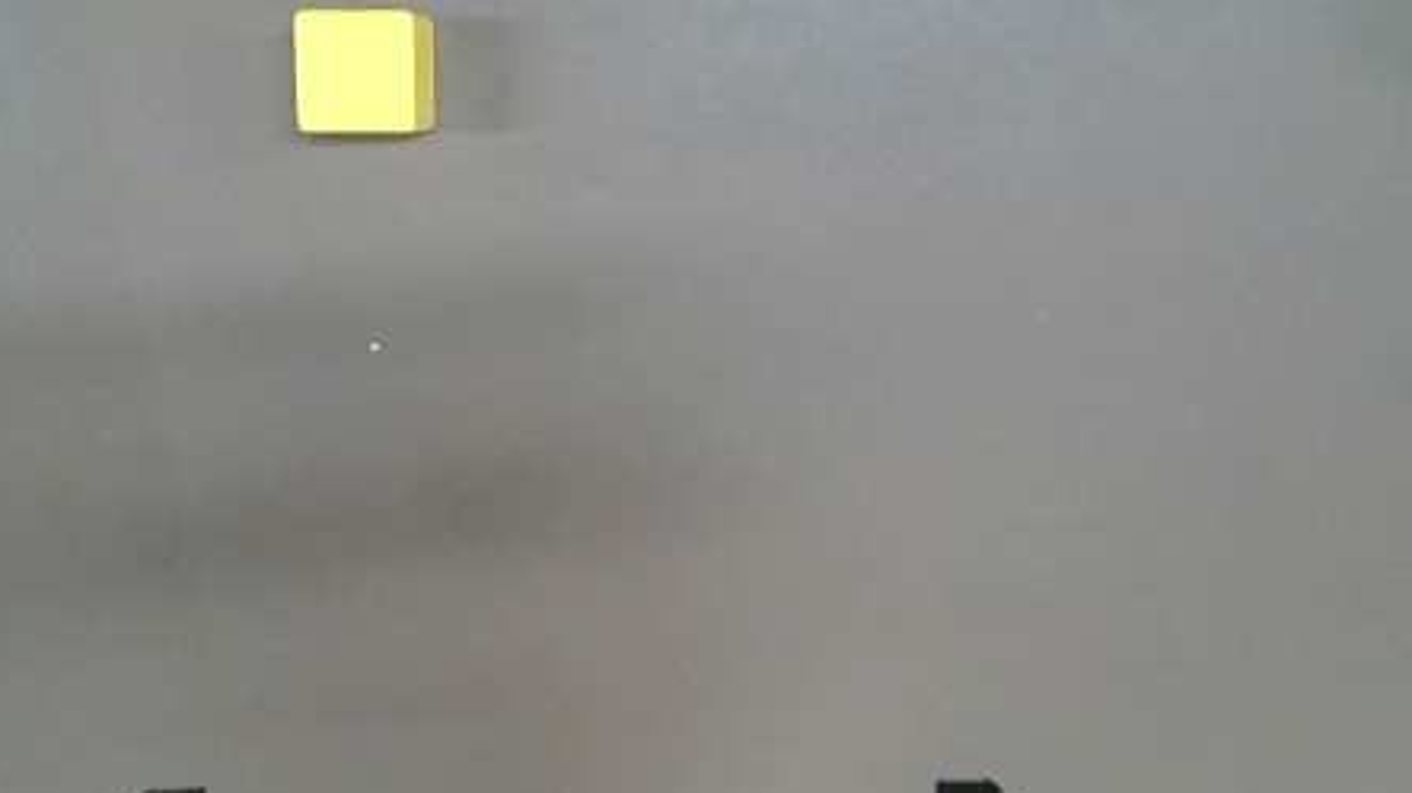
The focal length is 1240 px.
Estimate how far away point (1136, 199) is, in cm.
56.4
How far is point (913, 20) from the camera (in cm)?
55.0
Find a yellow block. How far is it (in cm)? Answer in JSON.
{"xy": [361, 58], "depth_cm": 50.4}
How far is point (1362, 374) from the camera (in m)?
0.578
